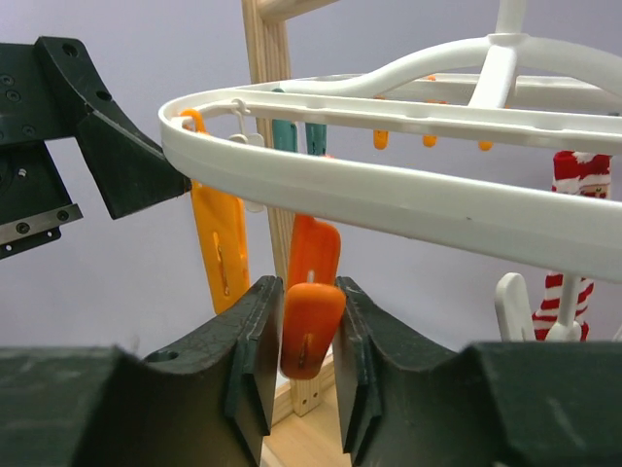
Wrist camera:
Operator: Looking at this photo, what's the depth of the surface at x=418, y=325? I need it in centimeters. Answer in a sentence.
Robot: In camera coordinates, the surface at x=418, y=325 has a depth of 74.7 centimetres.
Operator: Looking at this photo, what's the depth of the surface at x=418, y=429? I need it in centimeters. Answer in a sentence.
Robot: In camera coordinates, the surface at x=418, y=429 has a depth of 5.4 centimetres.
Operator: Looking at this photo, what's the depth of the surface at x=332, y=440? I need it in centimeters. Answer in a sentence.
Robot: In camera coordinates, the surface at x=332, y=440 has a depth of 53.7 centimetres.
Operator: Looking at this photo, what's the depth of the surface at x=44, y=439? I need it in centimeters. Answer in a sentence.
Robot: In camera coordinates, the surface at x=44, y=439 has a depth of 3.0 centimetres.
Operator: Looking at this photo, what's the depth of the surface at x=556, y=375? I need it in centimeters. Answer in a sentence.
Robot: In camera coordinates, the surface at x=556, y=375 has a depth of 3.3 centimetres.
